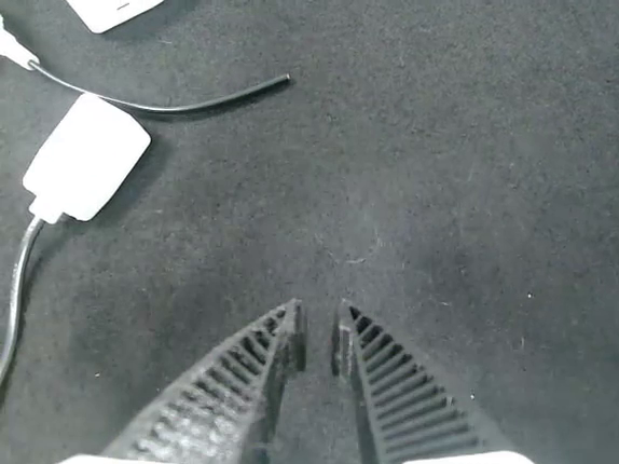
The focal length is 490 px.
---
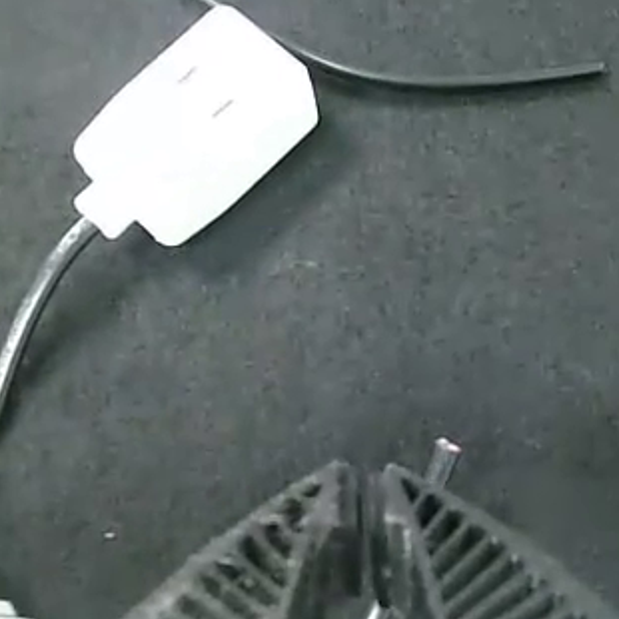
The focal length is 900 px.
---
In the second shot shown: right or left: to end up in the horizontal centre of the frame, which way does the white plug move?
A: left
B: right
B

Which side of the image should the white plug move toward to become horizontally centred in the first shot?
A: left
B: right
B

